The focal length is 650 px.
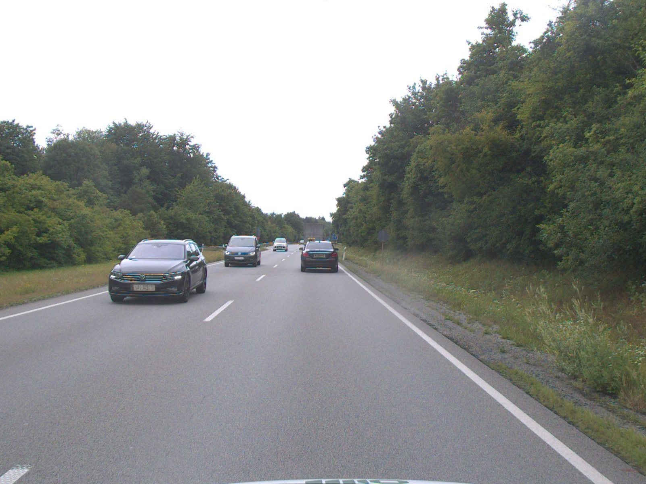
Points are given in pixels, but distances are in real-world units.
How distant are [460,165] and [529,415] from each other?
15554mm

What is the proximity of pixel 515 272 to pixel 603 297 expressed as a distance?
23.8ft

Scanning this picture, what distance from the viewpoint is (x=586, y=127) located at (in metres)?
17.5

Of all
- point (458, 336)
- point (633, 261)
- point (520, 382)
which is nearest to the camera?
point (520, 382)

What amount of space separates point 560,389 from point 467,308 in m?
8.99

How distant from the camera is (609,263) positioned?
552 inches

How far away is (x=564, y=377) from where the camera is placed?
25.1 feet

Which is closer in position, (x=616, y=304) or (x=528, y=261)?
(x=616, y=304)

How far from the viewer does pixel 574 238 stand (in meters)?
15.1

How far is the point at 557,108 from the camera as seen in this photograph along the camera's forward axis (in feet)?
63.0

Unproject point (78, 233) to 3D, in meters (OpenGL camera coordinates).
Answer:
(-17.39, 0.58, -46.37)

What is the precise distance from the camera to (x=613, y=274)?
15490mm

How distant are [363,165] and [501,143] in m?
52.0

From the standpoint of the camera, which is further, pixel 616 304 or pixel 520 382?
pixel 616 304

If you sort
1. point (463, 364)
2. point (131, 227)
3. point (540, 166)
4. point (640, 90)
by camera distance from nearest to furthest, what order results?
1. point (463, 364)
2. point (640, 90)
3. point (540, 166)
4. point (131, 227)

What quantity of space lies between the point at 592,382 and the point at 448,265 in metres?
24.1

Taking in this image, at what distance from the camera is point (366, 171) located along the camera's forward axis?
235 ft

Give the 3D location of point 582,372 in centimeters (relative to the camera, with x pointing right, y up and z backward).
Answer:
(299, -144, -753)

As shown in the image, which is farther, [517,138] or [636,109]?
[517,138]

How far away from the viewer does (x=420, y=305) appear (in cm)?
1607

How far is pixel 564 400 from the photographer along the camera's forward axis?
631 cm

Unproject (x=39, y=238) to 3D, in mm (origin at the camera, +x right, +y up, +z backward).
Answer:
(-16797, 172, -38613)

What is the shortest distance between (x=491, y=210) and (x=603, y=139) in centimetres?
660
